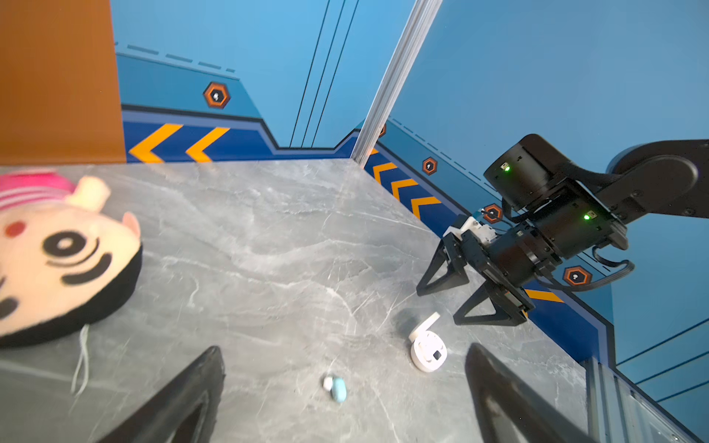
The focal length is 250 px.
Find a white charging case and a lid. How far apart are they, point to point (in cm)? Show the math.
White charging case: at (429, 353), depth ≈ 33.1 cm
Lid: at (422, 328), depth ≈ 35.6 cm
Offset in the image plane ≈ 2.1 cm
Depth offset = 35.6 - 33.1 = 2.5 cm
Straight-line distance = √(offset in the image plane² + depth offset²) = √(2.1² + 2.5²) = 3.3 cm
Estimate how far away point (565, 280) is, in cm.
53.3
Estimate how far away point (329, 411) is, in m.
0.256
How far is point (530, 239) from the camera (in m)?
0.277
